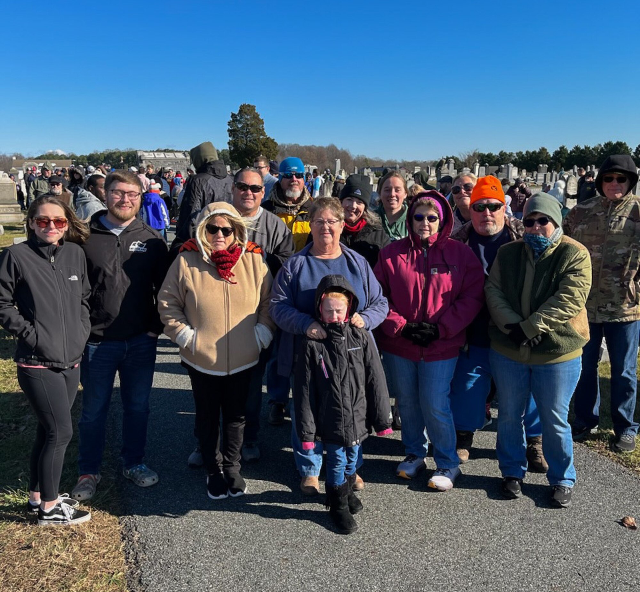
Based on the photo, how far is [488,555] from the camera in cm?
299

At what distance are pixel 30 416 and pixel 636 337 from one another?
5329mm

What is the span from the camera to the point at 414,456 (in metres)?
3.92

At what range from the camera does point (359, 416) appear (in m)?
3.30

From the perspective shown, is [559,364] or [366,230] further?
[366,230]

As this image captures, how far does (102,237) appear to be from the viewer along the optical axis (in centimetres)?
340

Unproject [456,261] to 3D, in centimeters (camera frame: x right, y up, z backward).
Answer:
(93, 23, -359)

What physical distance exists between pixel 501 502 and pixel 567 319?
131 cm

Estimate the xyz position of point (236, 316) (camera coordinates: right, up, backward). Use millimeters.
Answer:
(-544, -130, -3410)

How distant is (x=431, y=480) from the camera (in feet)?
12.1

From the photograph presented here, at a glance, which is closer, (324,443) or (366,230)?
(324,443)

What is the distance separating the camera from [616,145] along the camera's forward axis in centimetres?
3947

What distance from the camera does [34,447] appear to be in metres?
3.20

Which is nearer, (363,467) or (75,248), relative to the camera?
(75,248)

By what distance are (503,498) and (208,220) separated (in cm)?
271

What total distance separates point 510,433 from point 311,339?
5.17 ft

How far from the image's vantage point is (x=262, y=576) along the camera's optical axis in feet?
9.23

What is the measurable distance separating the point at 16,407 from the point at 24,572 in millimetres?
2622

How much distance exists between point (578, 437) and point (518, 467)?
1.20 metres

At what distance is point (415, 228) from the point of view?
3586 millimetres

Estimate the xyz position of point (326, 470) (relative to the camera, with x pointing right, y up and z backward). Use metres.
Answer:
(0.04, -1.11, -3.34)
